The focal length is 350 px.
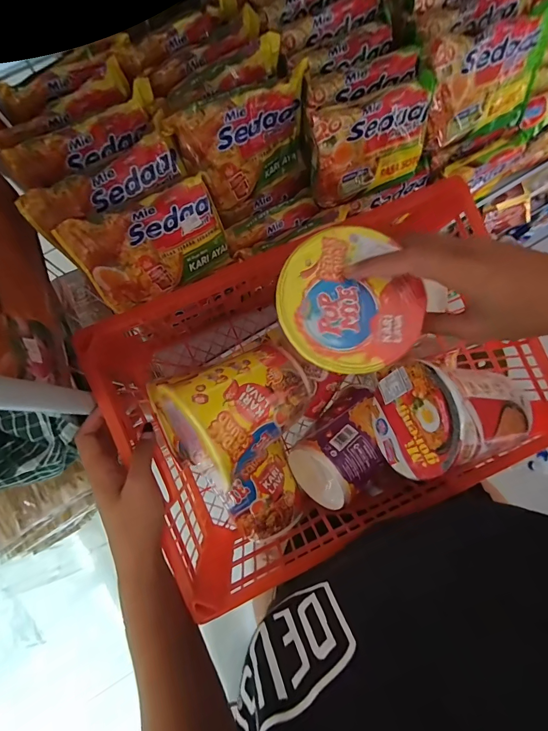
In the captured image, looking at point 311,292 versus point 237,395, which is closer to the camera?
point 311,292

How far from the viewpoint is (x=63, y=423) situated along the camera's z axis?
31.2cm

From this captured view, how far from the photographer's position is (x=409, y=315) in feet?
0.82

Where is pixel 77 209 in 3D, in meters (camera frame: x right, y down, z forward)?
(-0.185, -0.147, 0.325)

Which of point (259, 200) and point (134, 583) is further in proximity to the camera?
point (259, 200)

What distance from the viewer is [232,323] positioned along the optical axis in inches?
17.75

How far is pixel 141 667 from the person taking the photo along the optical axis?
0.929ft

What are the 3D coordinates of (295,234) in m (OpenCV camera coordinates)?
(0.024, -0.150, 0.397)

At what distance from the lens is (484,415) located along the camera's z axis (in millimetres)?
286

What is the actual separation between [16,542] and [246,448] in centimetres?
43.4

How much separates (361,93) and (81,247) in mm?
315

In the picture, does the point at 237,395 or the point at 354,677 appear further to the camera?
the point at 237,395

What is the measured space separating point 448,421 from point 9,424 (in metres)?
0.38

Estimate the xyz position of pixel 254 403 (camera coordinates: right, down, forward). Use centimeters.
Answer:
(-1.6, 3.1, 28.2)

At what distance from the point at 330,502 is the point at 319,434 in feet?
0.26

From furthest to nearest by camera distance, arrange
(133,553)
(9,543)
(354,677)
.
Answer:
(9,543)
(133,553)
(354,677)

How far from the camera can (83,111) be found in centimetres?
33.5

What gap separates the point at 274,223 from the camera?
16.08 inches

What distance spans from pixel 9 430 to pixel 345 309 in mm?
316

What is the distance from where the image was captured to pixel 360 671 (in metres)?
0.19

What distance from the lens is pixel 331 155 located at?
35.2 centimetres

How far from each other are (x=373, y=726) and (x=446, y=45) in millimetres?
529

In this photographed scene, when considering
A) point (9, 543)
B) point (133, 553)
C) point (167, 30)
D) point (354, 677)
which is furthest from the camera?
point (9, 543)
